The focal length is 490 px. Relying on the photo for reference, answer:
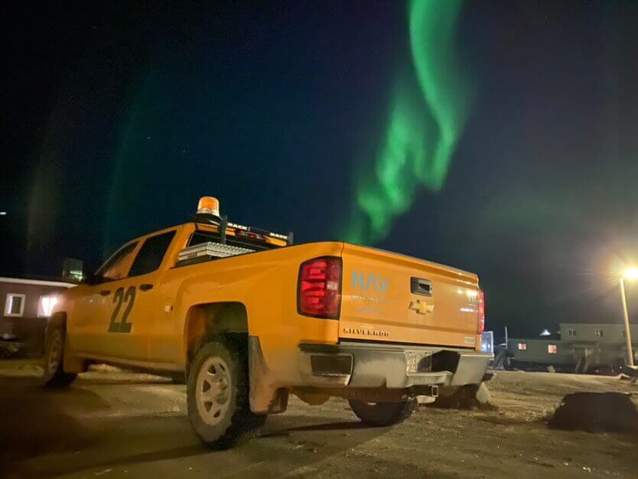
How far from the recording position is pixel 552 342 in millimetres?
57375

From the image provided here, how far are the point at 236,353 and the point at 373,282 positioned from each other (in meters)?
1.29

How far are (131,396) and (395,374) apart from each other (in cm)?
476

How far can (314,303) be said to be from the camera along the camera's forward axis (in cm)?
350

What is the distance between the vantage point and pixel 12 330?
22.9m

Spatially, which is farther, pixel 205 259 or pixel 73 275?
pixel 73 275

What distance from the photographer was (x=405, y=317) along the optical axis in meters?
4.00

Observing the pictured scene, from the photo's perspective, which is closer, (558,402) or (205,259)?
(205,259)

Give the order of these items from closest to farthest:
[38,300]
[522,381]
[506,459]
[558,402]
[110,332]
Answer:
[506,459], [110,332], [558,402], [522,381], [38,300]

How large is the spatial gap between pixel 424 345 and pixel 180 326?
2.27 meters

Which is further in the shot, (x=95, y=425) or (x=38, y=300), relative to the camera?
(x=38, y=300)

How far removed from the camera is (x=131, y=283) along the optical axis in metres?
5.67

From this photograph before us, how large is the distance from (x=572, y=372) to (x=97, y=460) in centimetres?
5633

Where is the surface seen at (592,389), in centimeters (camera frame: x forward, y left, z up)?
(1098, -613, -335)

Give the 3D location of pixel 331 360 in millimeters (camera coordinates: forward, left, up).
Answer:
(3344, -86, -828)

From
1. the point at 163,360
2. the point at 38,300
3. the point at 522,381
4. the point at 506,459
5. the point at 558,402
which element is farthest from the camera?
the point at 38,300

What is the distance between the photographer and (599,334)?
177 feet

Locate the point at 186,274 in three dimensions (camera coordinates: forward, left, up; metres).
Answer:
(4.80, 1.30, -0.34)

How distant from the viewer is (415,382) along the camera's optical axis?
12.7ft

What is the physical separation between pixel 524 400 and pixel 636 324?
5340 cm

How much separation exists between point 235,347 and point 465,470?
2053mm

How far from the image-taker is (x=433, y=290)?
434cm

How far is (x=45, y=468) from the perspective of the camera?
11.5 feet
